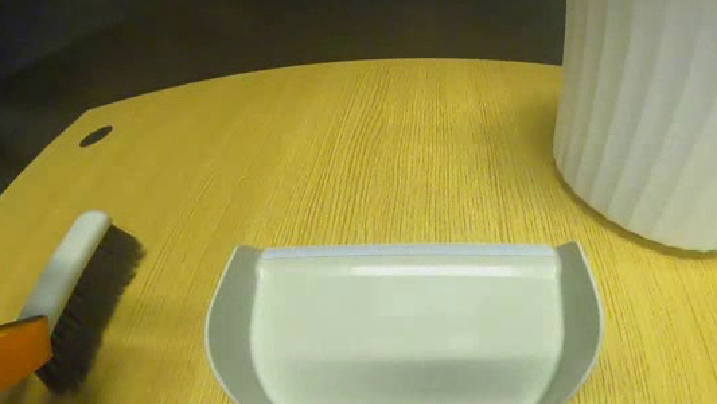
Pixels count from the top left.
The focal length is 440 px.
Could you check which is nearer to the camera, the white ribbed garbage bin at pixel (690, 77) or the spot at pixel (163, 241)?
white ribbed garbage bin at pixel (690, 77)
